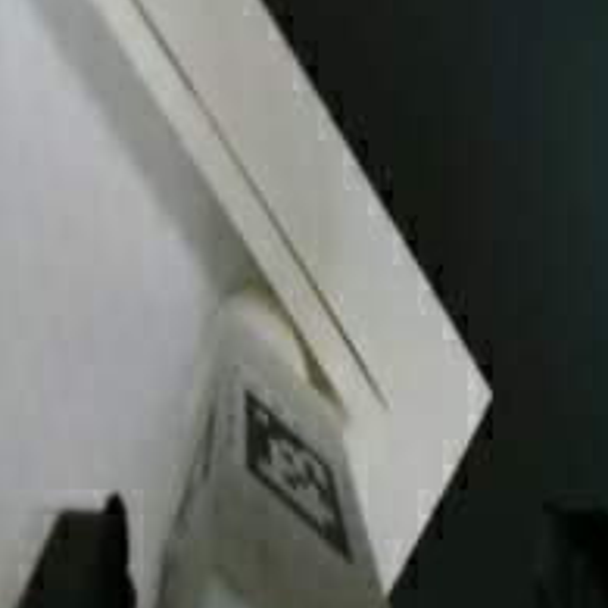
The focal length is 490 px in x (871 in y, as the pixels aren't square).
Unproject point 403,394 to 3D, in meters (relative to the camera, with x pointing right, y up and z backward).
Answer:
(0.027, -0.014, -0.135)

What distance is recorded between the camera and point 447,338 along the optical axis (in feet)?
0.44

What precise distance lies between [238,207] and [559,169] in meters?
0.11

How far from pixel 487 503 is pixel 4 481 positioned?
156 millimetres

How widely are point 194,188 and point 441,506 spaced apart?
100mm

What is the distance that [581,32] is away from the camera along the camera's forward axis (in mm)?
158

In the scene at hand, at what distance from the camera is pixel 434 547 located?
16.9 centimetres

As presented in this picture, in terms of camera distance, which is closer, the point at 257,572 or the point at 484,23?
the point at 257,572

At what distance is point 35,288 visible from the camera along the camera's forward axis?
0.15 metres

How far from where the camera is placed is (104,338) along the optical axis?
151mm

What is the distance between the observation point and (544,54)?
15.8 centimetres

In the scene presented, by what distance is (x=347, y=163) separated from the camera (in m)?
0.13

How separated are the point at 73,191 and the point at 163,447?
0.169 ft

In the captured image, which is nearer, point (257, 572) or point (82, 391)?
point (257, 572)

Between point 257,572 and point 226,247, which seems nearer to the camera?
point 257,572

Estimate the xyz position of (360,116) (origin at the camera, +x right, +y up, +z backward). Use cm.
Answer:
(1.8, 3.3, -15.4)

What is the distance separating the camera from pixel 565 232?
0.16 meters

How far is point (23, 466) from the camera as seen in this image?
0.501 ft

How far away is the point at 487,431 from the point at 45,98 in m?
0.15

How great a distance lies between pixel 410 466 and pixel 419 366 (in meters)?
0.02

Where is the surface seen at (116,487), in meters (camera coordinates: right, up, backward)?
(-0.059, -0.033, -0.156)
